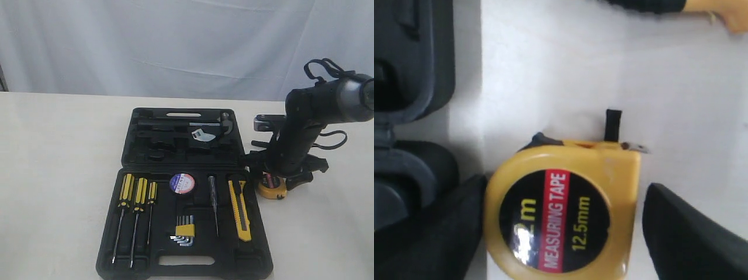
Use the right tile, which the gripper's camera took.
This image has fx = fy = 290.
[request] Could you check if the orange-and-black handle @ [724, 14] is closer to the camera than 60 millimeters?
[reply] no
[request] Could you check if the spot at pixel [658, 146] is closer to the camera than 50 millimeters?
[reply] no
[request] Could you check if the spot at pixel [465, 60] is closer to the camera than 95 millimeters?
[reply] no
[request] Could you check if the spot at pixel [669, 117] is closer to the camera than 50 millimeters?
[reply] no
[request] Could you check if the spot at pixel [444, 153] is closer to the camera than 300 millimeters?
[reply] yes
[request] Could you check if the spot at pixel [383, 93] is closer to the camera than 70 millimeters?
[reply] no
